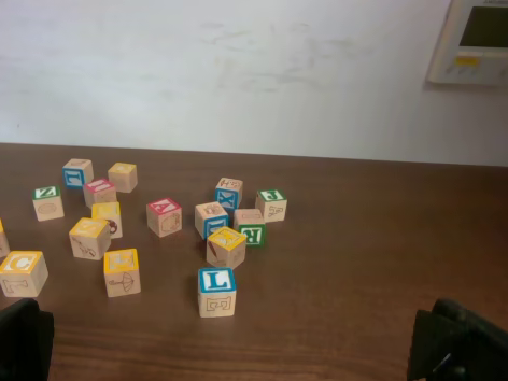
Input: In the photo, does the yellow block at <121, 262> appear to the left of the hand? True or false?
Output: True
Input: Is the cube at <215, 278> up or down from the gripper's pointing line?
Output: Down
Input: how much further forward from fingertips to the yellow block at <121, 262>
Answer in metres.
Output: 0.20 m
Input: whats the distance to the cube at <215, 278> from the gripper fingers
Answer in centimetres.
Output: 22 cm
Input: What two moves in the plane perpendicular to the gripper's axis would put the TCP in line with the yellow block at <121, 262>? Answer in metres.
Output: 0.09 m left, 0.12 m down
